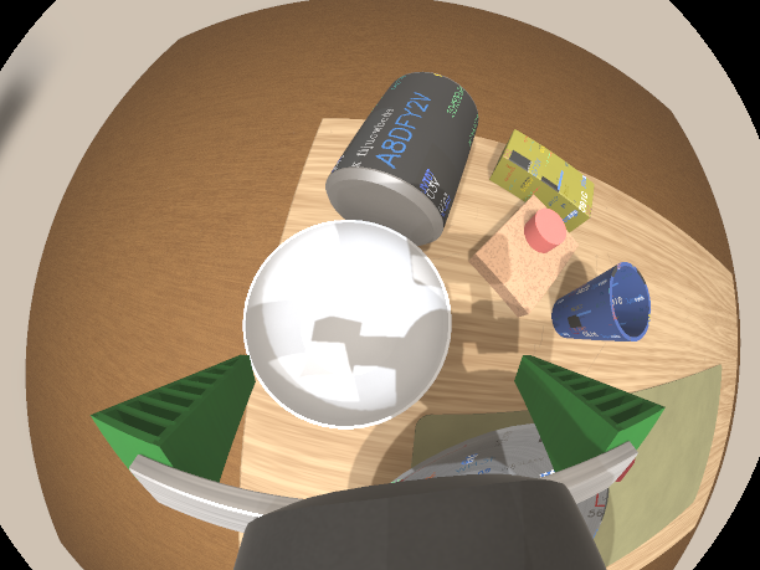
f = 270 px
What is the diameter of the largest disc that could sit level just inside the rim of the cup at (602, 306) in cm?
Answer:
4.2
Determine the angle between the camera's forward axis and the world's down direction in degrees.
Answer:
14
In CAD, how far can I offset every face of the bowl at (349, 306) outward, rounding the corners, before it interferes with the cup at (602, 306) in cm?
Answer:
8.9
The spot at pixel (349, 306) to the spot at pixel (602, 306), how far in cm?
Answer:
15.6
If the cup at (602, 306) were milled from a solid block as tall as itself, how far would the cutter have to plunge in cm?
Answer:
6.5
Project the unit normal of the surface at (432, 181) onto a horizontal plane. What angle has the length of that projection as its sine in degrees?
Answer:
39
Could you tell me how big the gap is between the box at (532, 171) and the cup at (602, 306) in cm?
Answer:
5.3
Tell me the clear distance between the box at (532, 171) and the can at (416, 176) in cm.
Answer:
2.5
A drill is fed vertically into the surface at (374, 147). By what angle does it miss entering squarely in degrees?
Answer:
17
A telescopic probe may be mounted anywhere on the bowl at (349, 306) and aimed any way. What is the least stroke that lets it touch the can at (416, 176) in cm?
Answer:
0.5
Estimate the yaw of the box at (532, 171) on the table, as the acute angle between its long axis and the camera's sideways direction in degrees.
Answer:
31
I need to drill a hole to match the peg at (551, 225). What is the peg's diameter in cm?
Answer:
2.7
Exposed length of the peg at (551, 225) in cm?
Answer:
1.7
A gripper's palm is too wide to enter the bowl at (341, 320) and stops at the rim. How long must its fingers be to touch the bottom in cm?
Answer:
3.2
